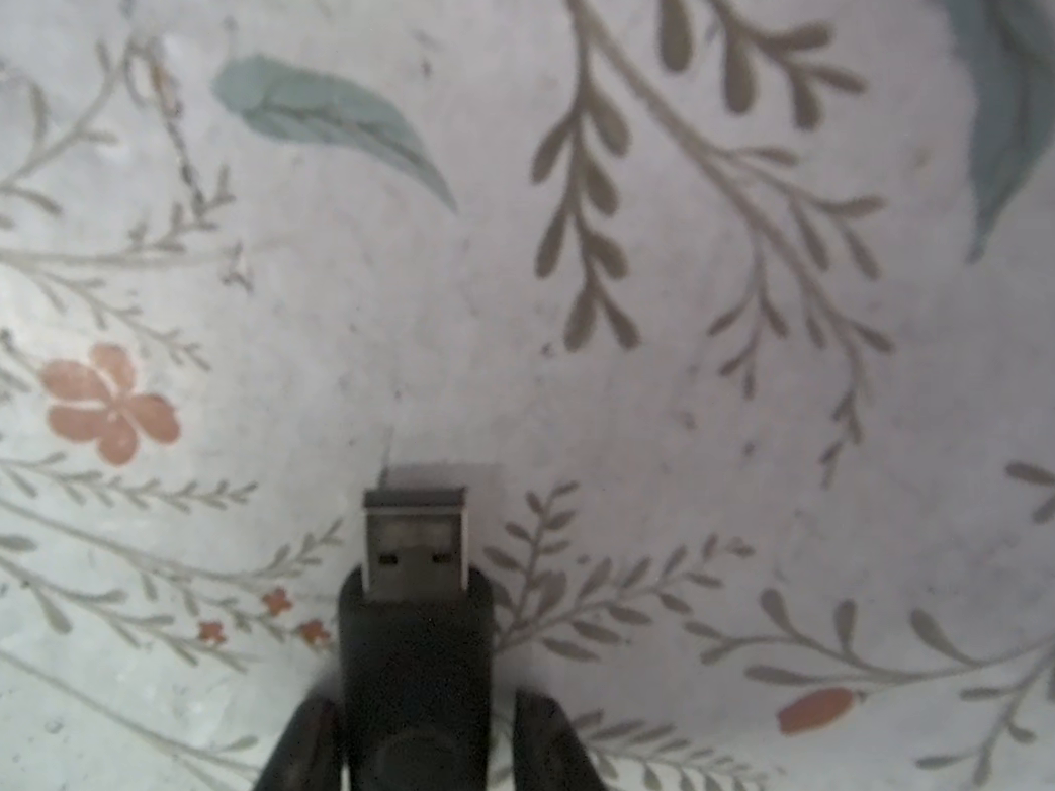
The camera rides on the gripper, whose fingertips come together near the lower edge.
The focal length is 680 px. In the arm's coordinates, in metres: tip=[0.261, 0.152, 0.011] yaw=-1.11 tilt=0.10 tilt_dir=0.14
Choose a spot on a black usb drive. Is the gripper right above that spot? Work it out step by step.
Black usb drive: at (416, 675)
Going straight down, the gripper lands at: (431, 741)
Error right in the image ~ -0.002 m
Error up in the image ~ 0.017 m
Image right, in the arm's axes = (cos(yaw), sin(yaw)) = (cos(-1.11), sin(-1.11)) = (0.445, -0.896)
Image up, in the arm's axes = (-sin(yaw), cos(yaw)) = (0.896, 0.445)
Move = error right * image right + error up * image up = -0.002 * (0.445, -0.896) + 0.017 * (0.896, 0.445) = (0.014, 0.009) m
Goal = tip + move = (0.261, 0.152) + (0.014, 0.009) = (0.275, 0.161) m
Length of the move = sqrt(0.014**2 + 0.009**2) = 0.017 m
Lined up (within 0.02 m)? 0.017 < 0.02, so yes
